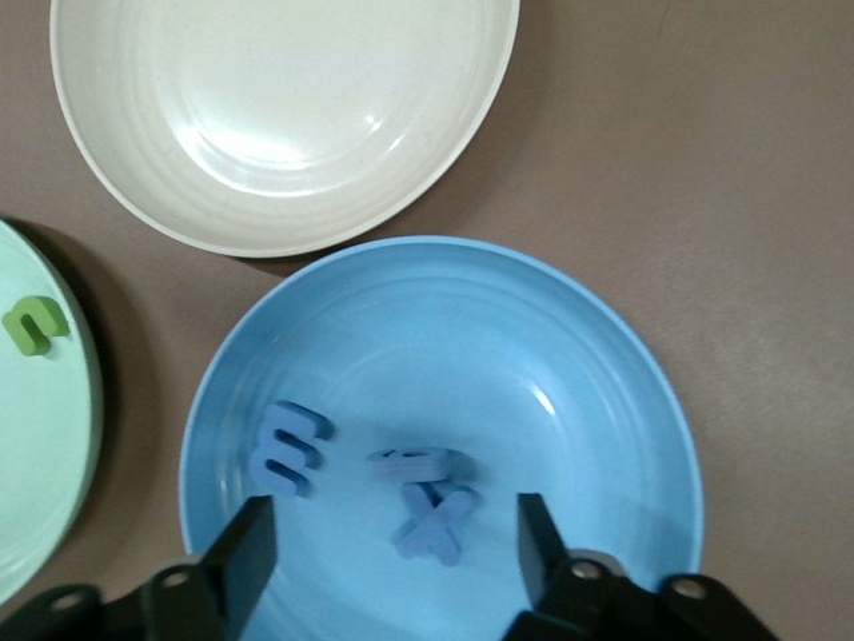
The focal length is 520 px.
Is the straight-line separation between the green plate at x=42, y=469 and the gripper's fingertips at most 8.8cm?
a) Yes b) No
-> b) No
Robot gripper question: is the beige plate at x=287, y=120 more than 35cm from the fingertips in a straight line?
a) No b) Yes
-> a) No
